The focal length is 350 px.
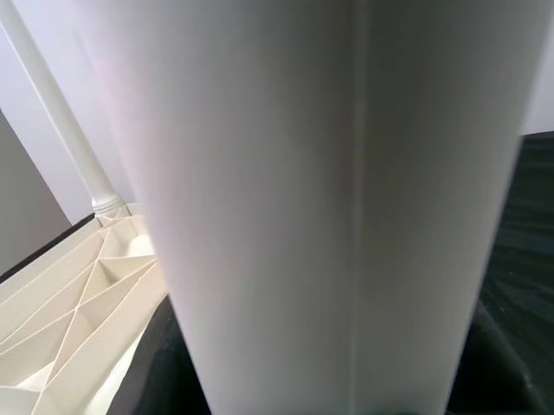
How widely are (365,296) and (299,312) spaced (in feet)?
0.033

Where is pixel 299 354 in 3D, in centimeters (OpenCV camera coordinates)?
(0.4, 2.5, 5.8)

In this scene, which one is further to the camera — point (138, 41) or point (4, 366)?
point (4, 366)

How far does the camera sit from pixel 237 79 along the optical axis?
3.9 centimetres

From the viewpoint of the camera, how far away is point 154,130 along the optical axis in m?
0.044

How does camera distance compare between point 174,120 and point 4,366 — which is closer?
point 174,120

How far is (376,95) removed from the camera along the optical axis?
0.130 feet

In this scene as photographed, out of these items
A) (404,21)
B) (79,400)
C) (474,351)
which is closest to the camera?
(404,21)

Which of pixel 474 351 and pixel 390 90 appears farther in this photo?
pixel 474 351

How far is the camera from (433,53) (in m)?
0.039

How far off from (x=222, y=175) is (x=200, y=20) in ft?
0.058

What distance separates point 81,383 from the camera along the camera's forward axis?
245 mm

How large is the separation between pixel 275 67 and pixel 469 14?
2.1 cm

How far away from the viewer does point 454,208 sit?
0.048 m

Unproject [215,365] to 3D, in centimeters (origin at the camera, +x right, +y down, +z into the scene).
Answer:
(-1.1, 3.0, 6.3)

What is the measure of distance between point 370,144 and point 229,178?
0.058 feet

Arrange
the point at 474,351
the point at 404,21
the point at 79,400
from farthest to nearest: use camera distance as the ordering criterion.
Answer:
the point at 79,400
the point at 474,351
the point at 404,21

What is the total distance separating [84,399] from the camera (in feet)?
0.774

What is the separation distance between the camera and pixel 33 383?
256 millimetres

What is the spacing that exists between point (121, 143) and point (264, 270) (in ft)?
0.087

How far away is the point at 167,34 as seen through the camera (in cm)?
3.8

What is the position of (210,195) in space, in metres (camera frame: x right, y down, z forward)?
(-0.009, -0.001, 0.047)
